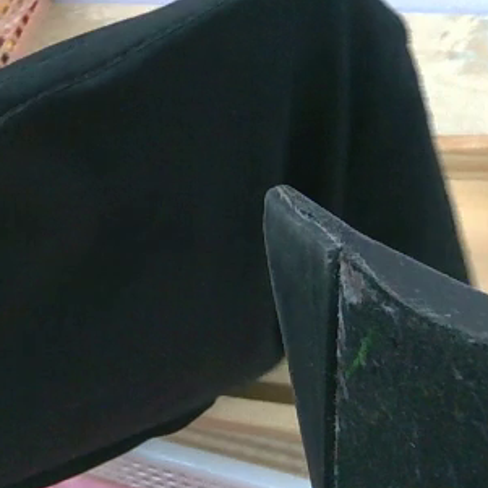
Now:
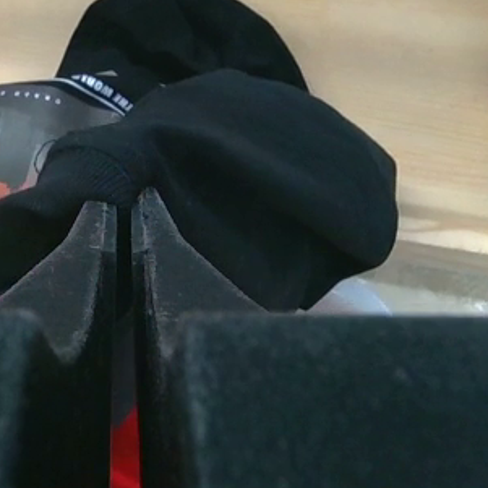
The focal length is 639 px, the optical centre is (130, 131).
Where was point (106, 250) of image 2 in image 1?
on the gripper
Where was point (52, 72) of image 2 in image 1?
hidden
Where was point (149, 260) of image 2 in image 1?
on the gripper
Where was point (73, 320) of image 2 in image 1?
on the gripper
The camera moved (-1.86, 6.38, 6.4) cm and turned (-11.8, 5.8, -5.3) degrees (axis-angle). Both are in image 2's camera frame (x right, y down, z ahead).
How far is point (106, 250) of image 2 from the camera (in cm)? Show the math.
In image 1: it moves with the camera, so can't triangulate
Depth: about 10.4 cm
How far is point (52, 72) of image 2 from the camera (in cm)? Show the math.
In image 1: hidden, so can't triangulate
Depth: about 52.2 cm
